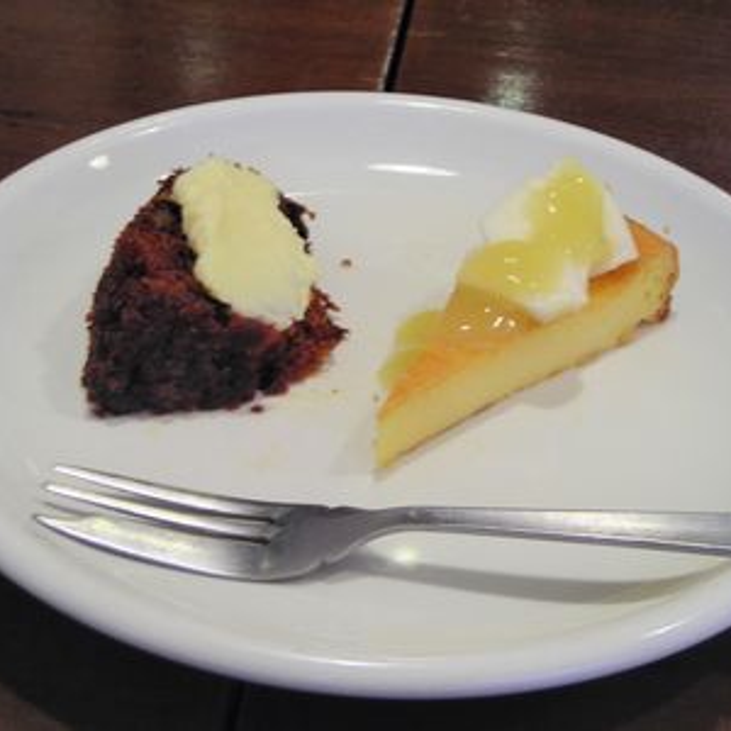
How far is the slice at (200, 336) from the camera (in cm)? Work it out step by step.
Endpoints: (87, 331), (345, 331)
Actual span: about 6.3 cm
Apparent span = 345 - 87 = 258 px
Focal length: about 1830 px
Depth = focal length * actual span / apparent span = 1830 * 6.3 / 258 = 44.7 cm
